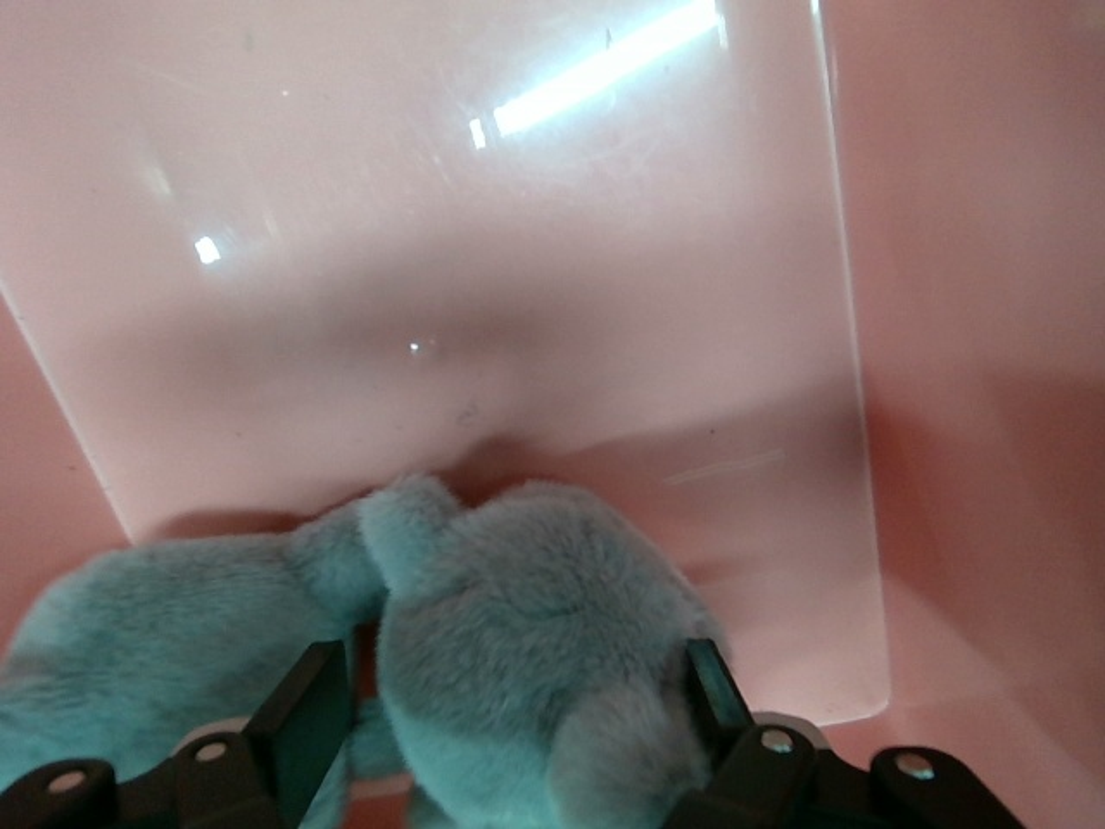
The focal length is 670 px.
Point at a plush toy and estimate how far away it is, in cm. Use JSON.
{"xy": [539, 622], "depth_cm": 13.5}
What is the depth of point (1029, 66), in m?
0.10
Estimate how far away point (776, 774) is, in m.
0.10
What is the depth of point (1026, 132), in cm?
9.9
